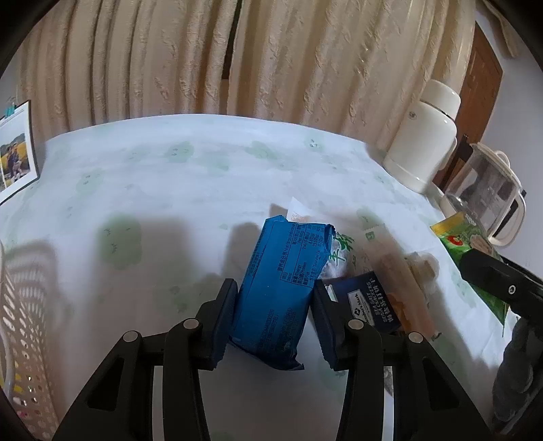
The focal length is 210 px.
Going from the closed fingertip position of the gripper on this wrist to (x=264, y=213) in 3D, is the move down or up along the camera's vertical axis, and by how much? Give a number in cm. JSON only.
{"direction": "up", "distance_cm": 5.1}

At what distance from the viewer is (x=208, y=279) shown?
0.472ft

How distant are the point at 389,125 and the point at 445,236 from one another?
3.606 feet

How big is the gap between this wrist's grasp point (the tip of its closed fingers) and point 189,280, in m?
0.06

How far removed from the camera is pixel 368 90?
68.6 cm

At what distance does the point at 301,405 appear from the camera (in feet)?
0.30

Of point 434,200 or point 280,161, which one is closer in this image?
point 280,161

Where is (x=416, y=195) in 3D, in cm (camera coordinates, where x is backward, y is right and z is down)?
(-34.9, 29.6, -7.0)

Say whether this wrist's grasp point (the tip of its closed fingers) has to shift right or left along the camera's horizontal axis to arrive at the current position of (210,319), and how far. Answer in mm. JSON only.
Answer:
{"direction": "left", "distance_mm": 26}

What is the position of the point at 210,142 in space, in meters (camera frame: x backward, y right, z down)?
(-0.293, -0.095, -0.134)

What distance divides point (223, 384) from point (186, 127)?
0.34m

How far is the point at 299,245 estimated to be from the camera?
123 millimetres

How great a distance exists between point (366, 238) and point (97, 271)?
0.741 ft

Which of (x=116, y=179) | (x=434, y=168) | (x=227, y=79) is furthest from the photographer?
(x=227, y=79)

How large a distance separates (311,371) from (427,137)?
422 mm

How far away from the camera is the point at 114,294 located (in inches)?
4.45

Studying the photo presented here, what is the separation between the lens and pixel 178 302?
4.93 inches

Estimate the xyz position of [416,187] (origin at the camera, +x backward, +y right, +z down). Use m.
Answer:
(-0.353, 0.301, -0.088)

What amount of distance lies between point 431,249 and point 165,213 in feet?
1.08

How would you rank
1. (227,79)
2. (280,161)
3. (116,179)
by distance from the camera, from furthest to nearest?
(227,79) > (280,161) > (116,179)

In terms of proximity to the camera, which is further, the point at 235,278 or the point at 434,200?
the point at 434,200

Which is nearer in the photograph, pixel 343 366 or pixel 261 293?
pixel 343 366

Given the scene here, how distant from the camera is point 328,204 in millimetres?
242

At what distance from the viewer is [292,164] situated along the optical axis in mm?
294

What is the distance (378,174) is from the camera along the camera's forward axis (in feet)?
1.18

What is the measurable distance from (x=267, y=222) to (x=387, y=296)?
0.11m

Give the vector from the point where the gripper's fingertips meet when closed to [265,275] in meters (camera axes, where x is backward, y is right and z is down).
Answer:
(0.015, -0.003, -0.009)
